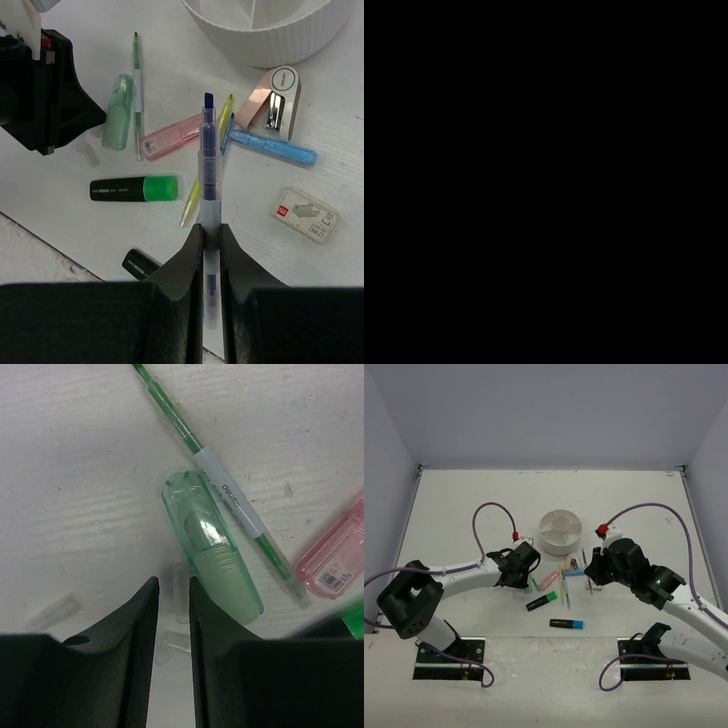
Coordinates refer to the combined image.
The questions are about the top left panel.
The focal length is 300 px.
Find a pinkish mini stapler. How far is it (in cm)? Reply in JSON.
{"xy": [274, 102], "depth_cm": 27.1}
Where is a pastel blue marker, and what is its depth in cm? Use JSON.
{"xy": [274, 148], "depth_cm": 27.1}
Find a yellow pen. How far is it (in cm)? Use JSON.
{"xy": [192, 199], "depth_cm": 31.3}
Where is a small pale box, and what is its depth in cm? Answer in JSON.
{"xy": [307, 216], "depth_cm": 26.8}
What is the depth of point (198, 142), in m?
0.314
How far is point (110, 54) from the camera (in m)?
0.347
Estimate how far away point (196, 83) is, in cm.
31.6
